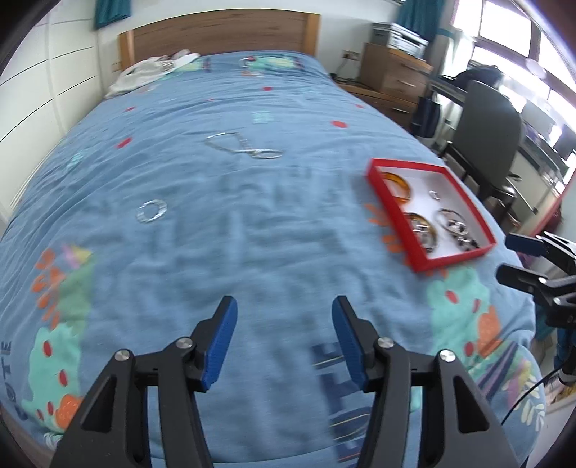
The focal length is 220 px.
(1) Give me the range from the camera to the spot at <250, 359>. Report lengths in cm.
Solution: 18.0
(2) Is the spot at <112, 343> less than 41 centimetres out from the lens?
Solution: yes
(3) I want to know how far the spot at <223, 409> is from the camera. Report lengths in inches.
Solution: 5.8
